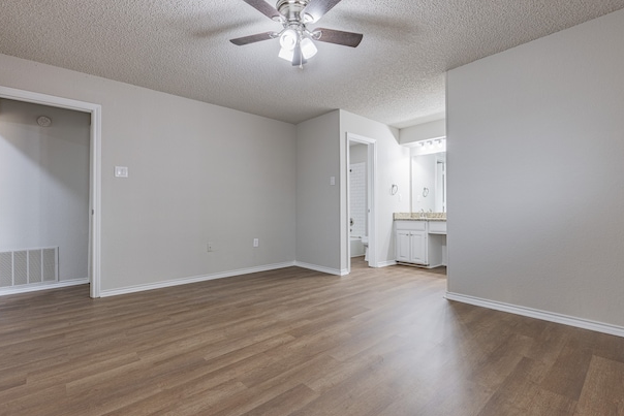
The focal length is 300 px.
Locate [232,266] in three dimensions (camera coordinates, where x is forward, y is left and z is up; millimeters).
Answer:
(4353, 1147, -858)

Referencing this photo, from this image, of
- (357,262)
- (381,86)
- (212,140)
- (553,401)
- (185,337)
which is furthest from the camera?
(357,262)

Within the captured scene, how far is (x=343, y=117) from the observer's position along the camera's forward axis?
4.44m

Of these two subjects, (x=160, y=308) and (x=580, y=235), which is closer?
(x=580, y=235)

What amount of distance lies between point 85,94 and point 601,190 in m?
4.88

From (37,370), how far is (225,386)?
1.18 meters

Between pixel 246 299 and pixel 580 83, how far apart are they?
11.7 feet

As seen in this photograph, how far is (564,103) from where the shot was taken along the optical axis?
7.96 feet

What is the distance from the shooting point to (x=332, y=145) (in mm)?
4477

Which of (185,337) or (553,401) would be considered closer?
(553,401)

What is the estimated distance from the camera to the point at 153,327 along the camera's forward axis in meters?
2.42

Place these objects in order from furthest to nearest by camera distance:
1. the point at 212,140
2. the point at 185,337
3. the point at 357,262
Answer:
1. the point at 357,262
2. the point at 212,140
3. the point at 185,337

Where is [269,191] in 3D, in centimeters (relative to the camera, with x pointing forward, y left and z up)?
(480, 68, 26)

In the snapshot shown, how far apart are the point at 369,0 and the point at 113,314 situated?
3359 millimetres

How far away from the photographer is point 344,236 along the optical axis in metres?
4.38

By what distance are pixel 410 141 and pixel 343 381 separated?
4449mm

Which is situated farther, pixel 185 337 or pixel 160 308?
pixel 160 308

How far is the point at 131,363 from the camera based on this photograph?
185cm

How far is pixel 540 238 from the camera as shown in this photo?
252 cm

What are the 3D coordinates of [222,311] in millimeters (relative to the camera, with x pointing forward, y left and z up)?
(2806, 837, -971)

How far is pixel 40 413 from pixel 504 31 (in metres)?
3.89

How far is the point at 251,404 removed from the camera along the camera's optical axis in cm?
145

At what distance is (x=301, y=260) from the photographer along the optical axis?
5.01 meters
